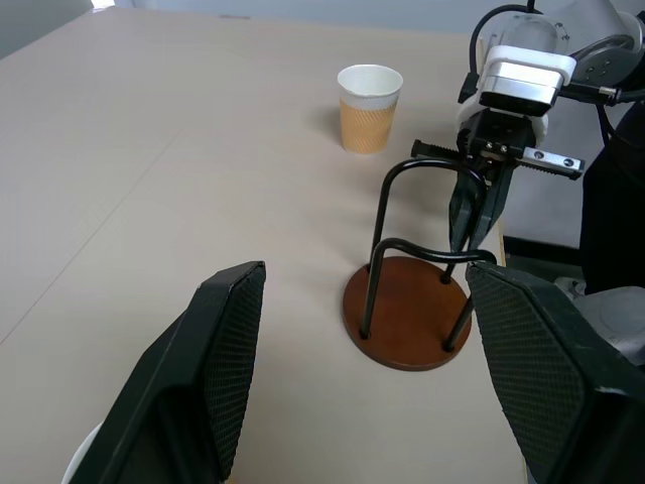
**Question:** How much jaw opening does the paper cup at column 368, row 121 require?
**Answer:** about 59 millimeters

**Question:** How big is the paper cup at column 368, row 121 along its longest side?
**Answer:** about 101 millimeters

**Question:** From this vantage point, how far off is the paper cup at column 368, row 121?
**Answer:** about 439 millimeters

